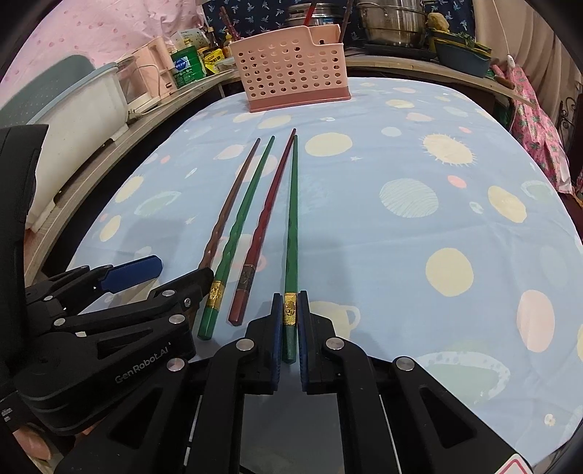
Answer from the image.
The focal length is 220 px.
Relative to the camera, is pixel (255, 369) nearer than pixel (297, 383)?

yes

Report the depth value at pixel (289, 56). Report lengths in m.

approx. 0.268 m

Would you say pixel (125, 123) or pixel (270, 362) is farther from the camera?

pixel (125, 123)

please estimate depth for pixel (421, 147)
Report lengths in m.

approx. 0.199 m

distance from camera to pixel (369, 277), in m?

approx. 0.129 m

